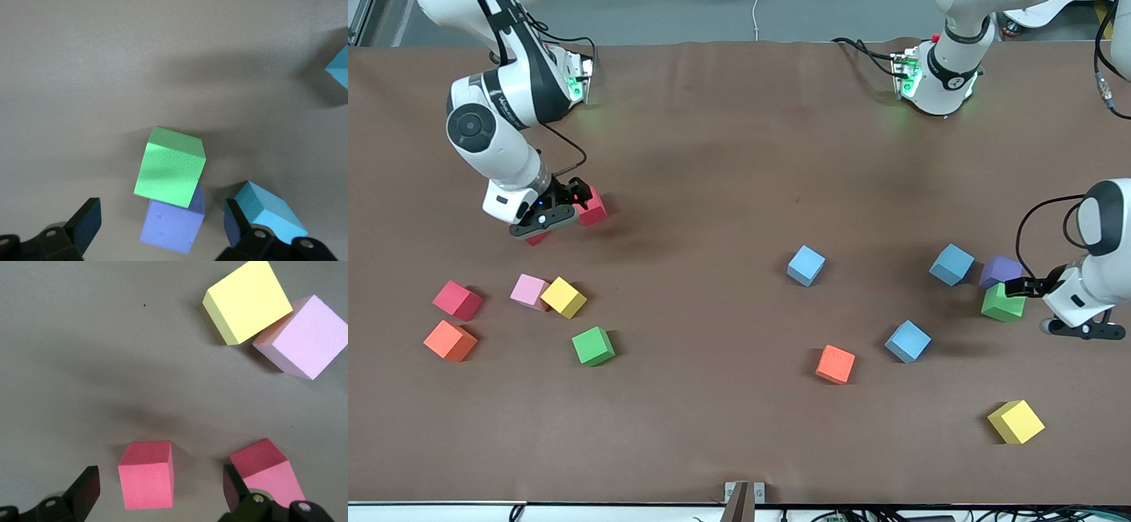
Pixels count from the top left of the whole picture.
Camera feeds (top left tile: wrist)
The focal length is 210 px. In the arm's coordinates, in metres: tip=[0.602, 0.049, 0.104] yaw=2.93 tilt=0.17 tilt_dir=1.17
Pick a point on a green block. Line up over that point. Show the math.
Green block: pixel (172, 166)
Where the gripper would land: (167, 180)
Gap right in the image ≈ 0.005 m
Gap up in the image ≈ 0.016 m
Image right, in the arm's axes = (cos(yaw), sin(yaw)) = (cos(2.93), sin(2.93)) = (-0.978, 0.210)
Image up, in the arm's axes = (-sin(yaw), cos(yaw)) = (-0.210, -0.978)
Move = gap right × image right + gap up × image up = 0.005 × (-0.978, 0.210) + 0.016 × (-0.210, -0.978) = (-0.008, -0.015) m
Target = tip + move = (0.602, 0.049) + (-0.008, -0.015) = (0.594, 0.034) m
Length of the move = √((-0.008)² + (-0.015)²) = 0.017 m
Already lined up (within 0.02 m)? 0.017 < 0.02, so yes
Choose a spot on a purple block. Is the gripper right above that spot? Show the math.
Purple block: pixel (174, 225)
Where the gripper would land: (167, 180)
Gap right in the image ≈ 0.005 m
Gap up in the image ≈ -0.057 m
Image right, in the arm's axes = (cos(yaw), sin(yaw)) = (cos(2.93), sin(2.93)) = (-0.978, 0.210)
Image up, in the arm's axes = (-sin(yaw), cos(yaw)) = (-0.210, -0.978)
Move = gap right × image right + gap up × image up = 0.005 × (-0.978, 0.210) + (-0.057) × (-0.210, -0.978) = (0.007, 0.057) m
Target = tip + move = (0.602, 0.049) + (0.007, 0.057) = (0.609, 0.106) m
Length of the move = √(0.007² + 0.057²) = 0.057 m
Lined up (within 0.02 m)? 0.057 ≥ 0.02, so no
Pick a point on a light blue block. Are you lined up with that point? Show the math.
Light blue block: pixel (267, 209)
Where the gripper would land: (167, 180)
Gap right in the image ≈ 0.107 m
Gap up in the image ≈ -0.038 m
Image right, in the arm's axes = (cos(yaw), sin(yaw)) = (cos(2.93), sin(2.93)) = (-0.978, 0.210)
Image up, in the arm's axes = (-sin(yaw), cos(yaw)) = (-0.210, -0.978)
Move = gap right × image right + gap up × image up = 0.107 × (-0.978, 0.210) + (-0.038) × (-0.210, -0.978) = (-0.097, 0.060) m
Target = tip + move = (0.602, 0.049) + (-0.097, 0.060) = (0.505, 0.109) m
Length of the move = √((-0.097)² + 0.060²) = 0.114 m
Lined up (within 0.02 m)? 0.114 ≥ 0.02, so no
